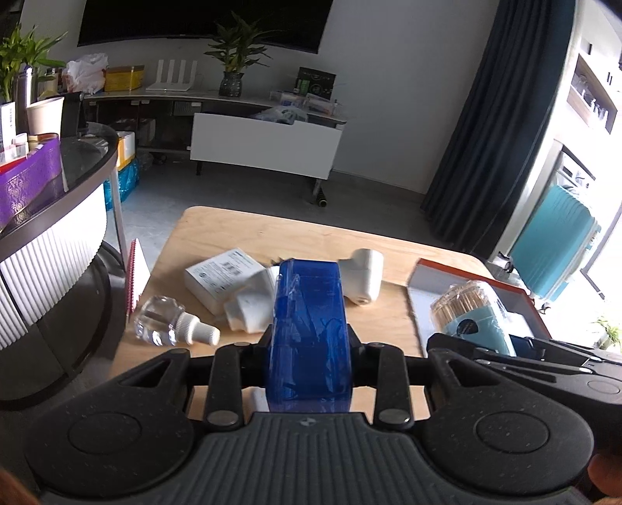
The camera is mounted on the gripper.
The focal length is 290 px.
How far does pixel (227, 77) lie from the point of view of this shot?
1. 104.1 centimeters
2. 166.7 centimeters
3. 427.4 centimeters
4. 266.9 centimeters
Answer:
1.
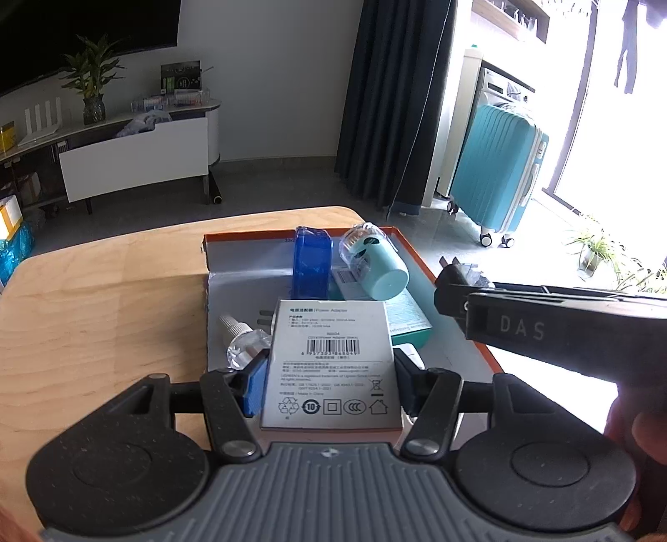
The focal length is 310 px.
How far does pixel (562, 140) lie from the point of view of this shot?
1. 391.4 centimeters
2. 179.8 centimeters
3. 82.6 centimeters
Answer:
2.
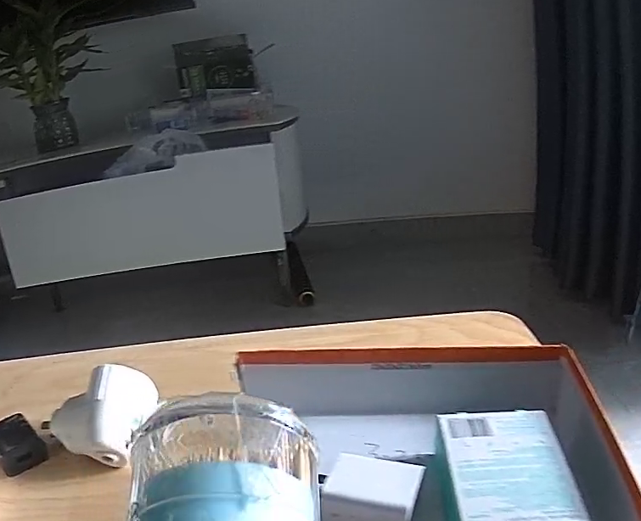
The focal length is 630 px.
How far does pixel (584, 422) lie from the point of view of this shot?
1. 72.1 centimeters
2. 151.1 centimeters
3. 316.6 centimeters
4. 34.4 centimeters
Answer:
4.
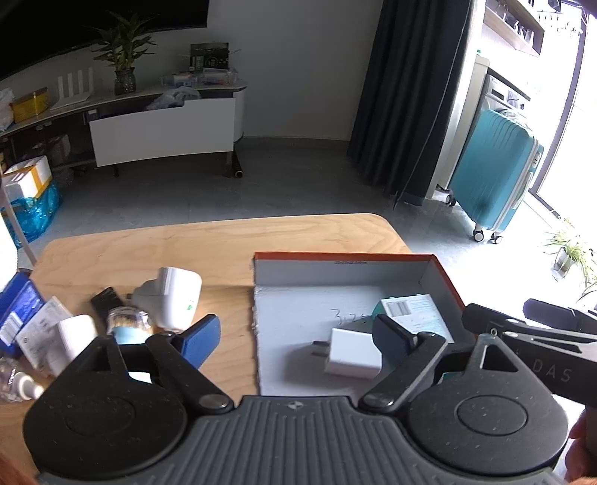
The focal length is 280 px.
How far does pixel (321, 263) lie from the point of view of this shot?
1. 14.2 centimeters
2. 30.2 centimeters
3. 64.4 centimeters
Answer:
2.
